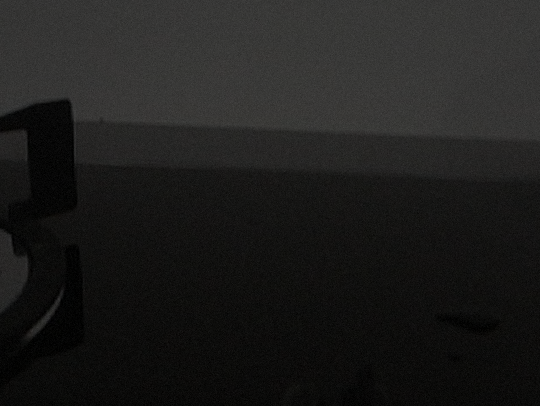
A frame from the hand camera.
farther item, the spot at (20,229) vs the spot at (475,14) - The spot at (475,14).
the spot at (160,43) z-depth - 21.3 inches.
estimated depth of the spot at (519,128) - 22.0 inches.
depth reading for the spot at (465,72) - 21.5 inches.
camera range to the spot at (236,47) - 21.3 inches.
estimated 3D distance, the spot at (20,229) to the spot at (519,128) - 13.5 inches.
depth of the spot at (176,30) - 21.2 inches.
